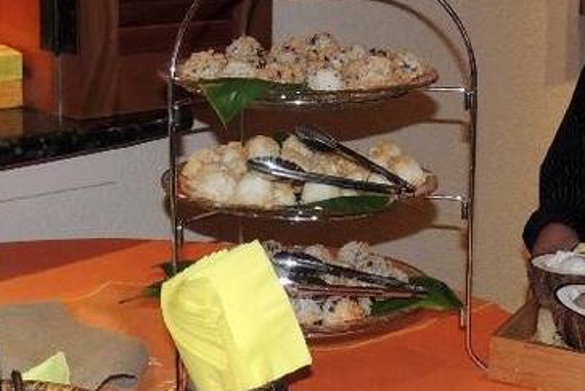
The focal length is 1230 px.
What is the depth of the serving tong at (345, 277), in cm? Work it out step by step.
Edge pixels: (271, 252), (422, 295)
Real span ≈ 20.4 cm
Span in the image = √((422 - 271)² + (295 - 252)²) = 157 px
Distance from the camera = focal length · real span / span in the image = 1230 · 20.4 / 157 = 159.8 cm
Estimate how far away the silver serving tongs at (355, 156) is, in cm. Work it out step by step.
Edge pixels: (294, 131), (414, 186)
Real span ≈ 18.3 cm
Span in the image = √((414 - 294)² + (186 - 131)²) = 132 px
Distance from the camera = focal length · real span / span in the image = 1230 · 18.3 / 132 = 170.5 cm
